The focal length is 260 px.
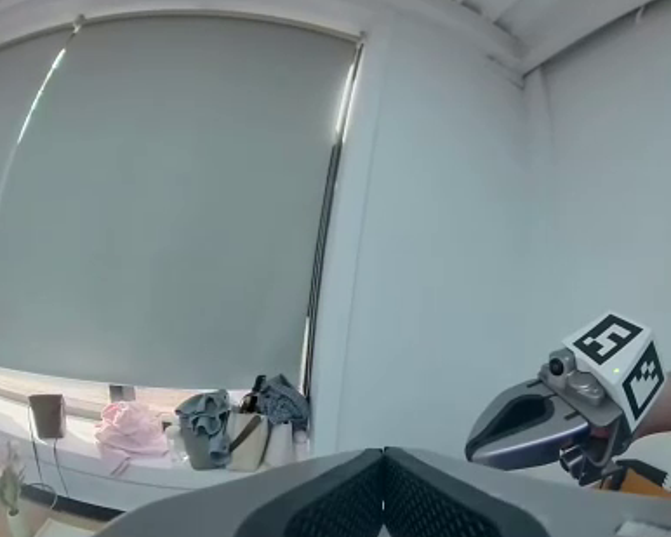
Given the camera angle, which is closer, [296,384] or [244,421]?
[244,421]

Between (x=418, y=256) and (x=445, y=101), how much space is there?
869 mm

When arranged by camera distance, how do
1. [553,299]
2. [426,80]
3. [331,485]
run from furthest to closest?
[426,80] → [553,299] → [331,485]

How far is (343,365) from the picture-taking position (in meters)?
0.994

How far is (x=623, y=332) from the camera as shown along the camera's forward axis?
0.141 metres

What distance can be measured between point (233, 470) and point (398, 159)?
1489 millimetres

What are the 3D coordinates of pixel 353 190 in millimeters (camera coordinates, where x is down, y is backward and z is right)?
(-319, -1068, 69)

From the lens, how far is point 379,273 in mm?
1055

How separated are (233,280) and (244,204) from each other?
13.67 inches

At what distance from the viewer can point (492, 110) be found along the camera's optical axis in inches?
50.49

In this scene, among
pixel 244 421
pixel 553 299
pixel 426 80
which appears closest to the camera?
pixel 244 421

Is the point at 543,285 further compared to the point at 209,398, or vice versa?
the point at 543,285

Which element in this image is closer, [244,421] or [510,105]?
[244,421]

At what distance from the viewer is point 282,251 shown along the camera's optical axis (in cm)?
123.5

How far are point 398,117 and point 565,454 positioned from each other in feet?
4.386

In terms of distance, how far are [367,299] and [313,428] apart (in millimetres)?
581

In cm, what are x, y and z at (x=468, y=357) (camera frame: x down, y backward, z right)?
(41.8, -109.8, 63.1)

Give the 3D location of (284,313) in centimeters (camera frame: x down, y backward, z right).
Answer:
(20.7, -122.3, -24.2)

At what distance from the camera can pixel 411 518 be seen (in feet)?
0.219

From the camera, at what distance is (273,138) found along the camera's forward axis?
1.251m

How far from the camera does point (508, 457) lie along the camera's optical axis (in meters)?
0.150

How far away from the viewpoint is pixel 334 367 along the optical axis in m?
0.988

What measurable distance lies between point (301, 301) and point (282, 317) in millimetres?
115
